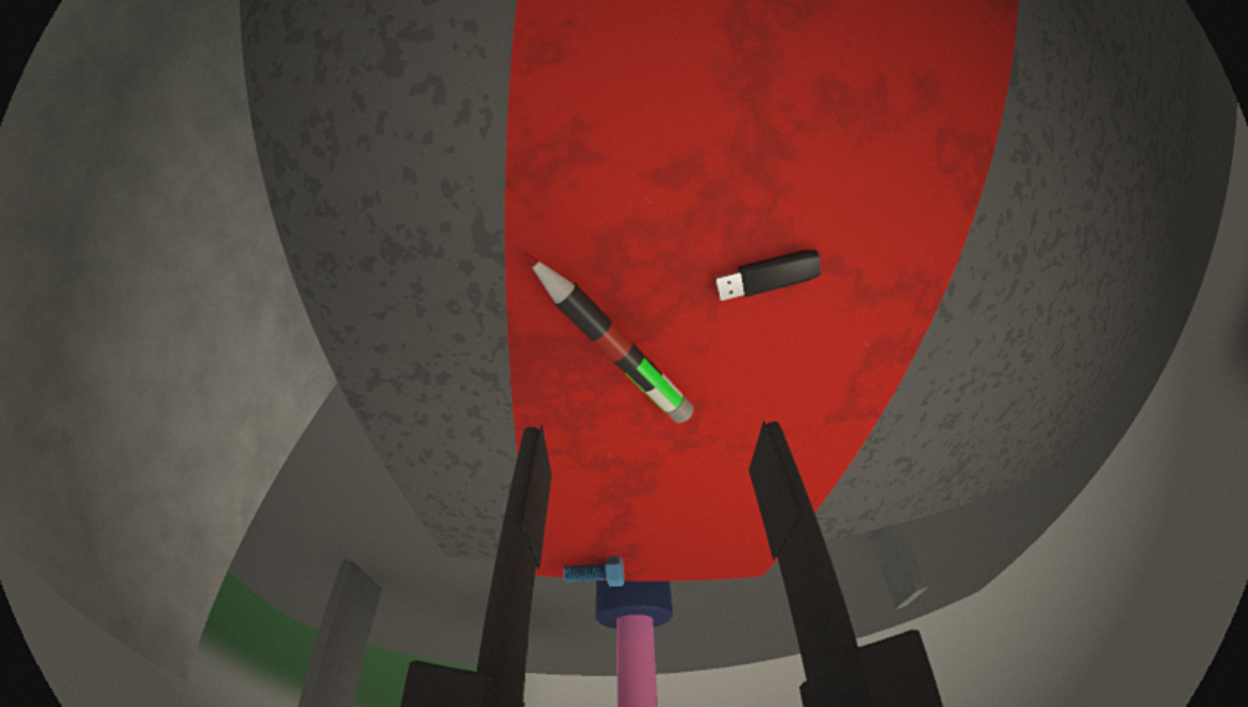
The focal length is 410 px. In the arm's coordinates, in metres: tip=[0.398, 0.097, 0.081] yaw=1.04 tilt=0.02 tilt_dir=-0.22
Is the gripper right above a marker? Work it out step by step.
Marker: pixel (612, 342)
Spot straight below the gripper: (639, 312)
Gap right in the picture ≈ -0.013 m
Gap up in the picture ≈ -0.009 m
Picture right, in the arm's axes = (cos(yaw), sin(yaw)) = (cos(1.04), sin(1.04)) = (0.506, 0.862)
Picture up, in the arm's axes = (-sin(yaw), cos(yaw)) = (-0.862, 0.506)
Move = gap right · picture right + gap up · picture up = -0.013 · (0.506, 0.862) + (-0.009) · (-0.862, 0.506) = (0.001, -0.016) m
New position = tip + move = (0.398, 0.097) + (0.001, -0.016) = (0.399, 0.081) m
Length of the move = √(0.001² + (-0.016)²) = 0.016 m
Lined up (within 0.02 m)? 0.016 < 0.02, so yes
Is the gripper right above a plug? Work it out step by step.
Plug: pixel (768, 274)
Spot straight below the gripper: (639, 312)
Gap right in the picture ≈ 0.060 m
Gap up in the picture ≈ 0.025 m
Picture right, in the arm's axes = (cos(yaw), sin(yaw)) = (cos(1.04), sin(1.04)) = (0.506, 0.862)
Picture up, in the arm's axes = (-sin(yaw), cos(yaw)) = (-0.862, 0.506)
Move = gap right · picture right + gap up · picture up = 0.060 · (0.506, 0.862) + 0.025 · (-0.862, 0.506) = (0.009, 0.064) m
New position = tip + move = (0.398, 0.097) + (0.009, 0.064) = (0.407, 0.161) m
Length of the move = √(0.009² + 0.064²) = 0.065 m
Lined up (within 0.02 m)? 0.065 ≥ 0.02, so no
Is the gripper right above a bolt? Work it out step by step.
Bolt: pixel (593, 570)
Spot straight below the gripper: (639, 312)
Gap right in the picture ≈ -0.036 m
Gap up in the picture ≈ -0.253 m
Picture right, in the arm's axes = (cos(yaw), sin(yaw)) = (cos(1.04), sin(1.04)) = (0.506, 0.862)
Picture up, in the arm's axes = (-sin(yaw), cos(yaw)) = (-0.862, 0.506)
Move = gap right · picture right + gap up · picture up = -0.036 · (0.506, 0.862) + (-0.253) · (-0.862, 0.506) = (0.200, -0.159) m
New position = tip + move = (0.398, 0.097) + (0.200, -0.159) = (0.598, -0.062) m
Length of the move = √(0.200² + (-0.159)²) = 0.256 m
Lined up (within 0.02 m)? 0.256 ≥ 0.02, so no
